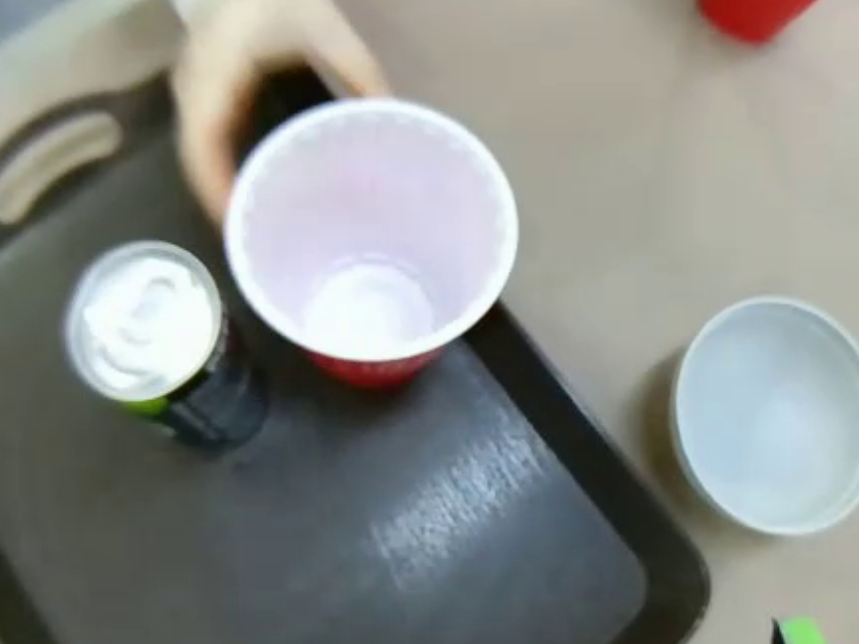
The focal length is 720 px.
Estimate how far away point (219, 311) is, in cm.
20.6
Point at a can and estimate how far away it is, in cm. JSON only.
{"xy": [154, 342], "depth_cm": 19.2}
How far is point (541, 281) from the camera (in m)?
0.347
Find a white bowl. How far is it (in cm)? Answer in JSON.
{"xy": [776, 412], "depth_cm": 34.7}
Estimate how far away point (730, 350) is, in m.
0.341
